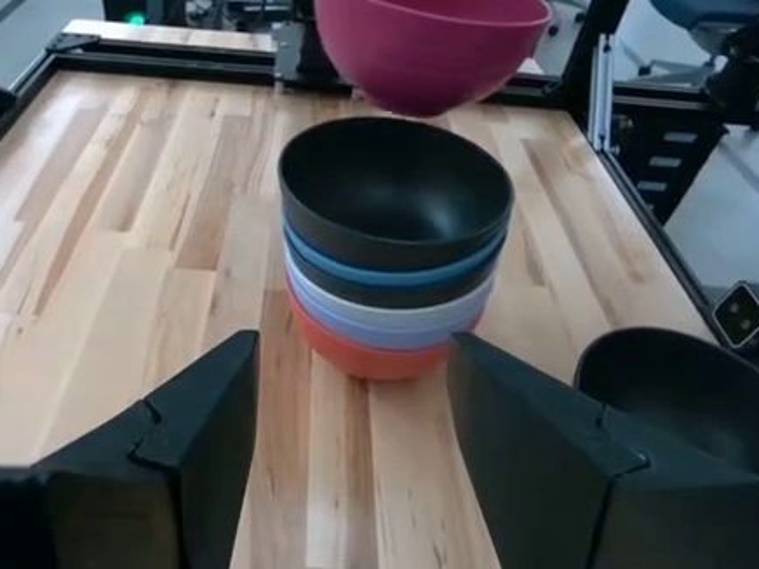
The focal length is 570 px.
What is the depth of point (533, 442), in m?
0.072
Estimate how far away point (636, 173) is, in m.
0.879
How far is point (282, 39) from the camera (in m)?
0.838
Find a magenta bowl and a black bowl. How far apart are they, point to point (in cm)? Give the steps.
Magenta bowl: at (429, 30), depth ≈ 30.3 cm
Black bowl: at (702, 401), depth ≈ 39.5 cm
Gap in the image plane ≈ 30.9 cm
Depth gap = 39.5 - 30.3 = 9.2 cm
Straight-line distance = √(gap in the image plane² + depth gap²) = √(30.9² + 9.2²) = 32.2 cm
